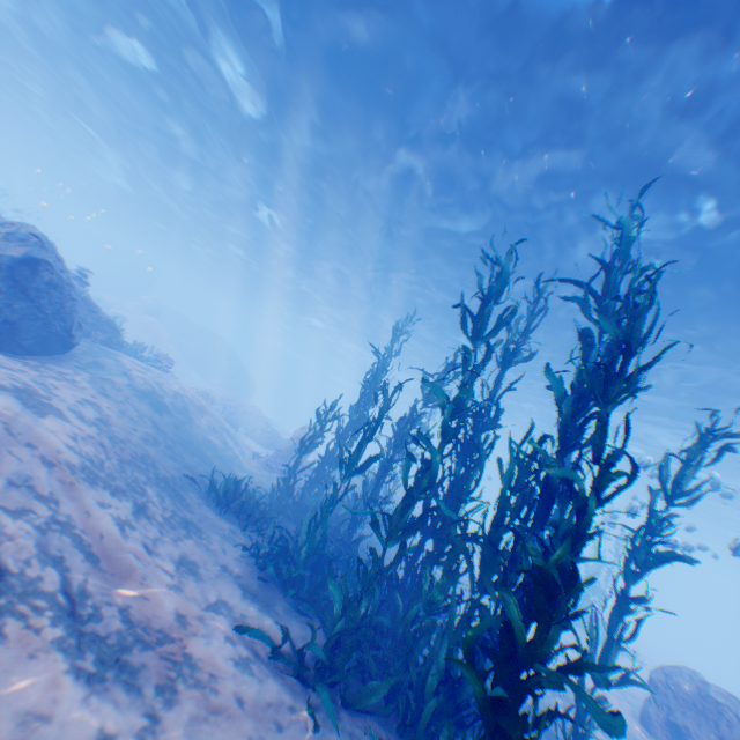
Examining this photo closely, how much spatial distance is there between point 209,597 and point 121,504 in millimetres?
1957

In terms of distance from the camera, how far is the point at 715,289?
472 inches

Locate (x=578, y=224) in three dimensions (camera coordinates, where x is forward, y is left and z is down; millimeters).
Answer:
(12359, -6971, -4847)

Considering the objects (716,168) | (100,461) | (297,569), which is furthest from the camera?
(716,168)

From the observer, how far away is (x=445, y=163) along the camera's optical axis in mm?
12812

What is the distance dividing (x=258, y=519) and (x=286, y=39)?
14.1m

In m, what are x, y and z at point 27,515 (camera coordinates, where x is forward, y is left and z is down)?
(4.06, 3.76, 1.59)

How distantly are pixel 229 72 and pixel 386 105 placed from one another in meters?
6.82

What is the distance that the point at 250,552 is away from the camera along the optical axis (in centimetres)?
698

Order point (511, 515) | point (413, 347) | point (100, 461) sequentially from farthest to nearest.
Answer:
1. point (413, 347)
2. point (100, 461)
3. point (511, 515)

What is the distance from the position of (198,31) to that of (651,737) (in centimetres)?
2545

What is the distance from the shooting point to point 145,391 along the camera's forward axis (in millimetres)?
11234

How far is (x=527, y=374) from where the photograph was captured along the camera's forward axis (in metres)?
25.6

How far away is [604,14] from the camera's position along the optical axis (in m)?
7.47

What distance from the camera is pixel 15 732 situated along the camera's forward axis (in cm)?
252

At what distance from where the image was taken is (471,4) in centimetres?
841

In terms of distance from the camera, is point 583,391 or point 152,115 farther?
point 152,115

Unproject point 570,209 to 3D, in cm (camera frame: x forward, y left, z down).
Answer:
(1198, -650, -519)

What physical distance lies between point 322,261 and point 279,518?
20.0 metres

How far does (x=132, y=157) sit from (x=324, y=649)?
32.3 meters

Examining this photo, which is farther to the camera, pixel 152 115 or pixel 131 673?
pixel 152 115

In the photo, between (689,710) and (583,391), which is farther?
(689,710)

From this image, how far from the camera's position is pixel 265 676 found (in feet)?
14.4
